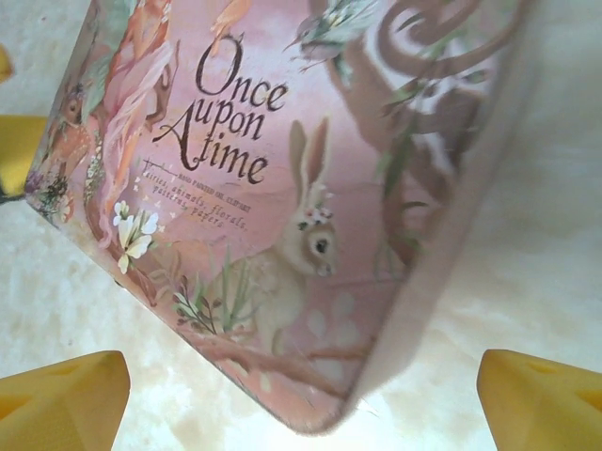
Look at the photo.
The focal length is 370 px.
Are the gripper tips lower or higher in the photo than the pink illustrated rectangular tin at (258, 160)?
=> lower
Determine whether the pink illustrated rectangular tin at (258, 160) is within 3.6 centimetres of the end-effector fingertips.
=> no
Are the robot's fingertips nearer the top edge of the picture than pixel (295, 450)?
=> yes
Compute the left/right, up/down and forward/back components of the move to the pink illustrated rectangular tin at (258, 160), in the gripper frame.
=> 1.7 centimetres left / 3.5 centimetres up / 6.9 centimetres forward
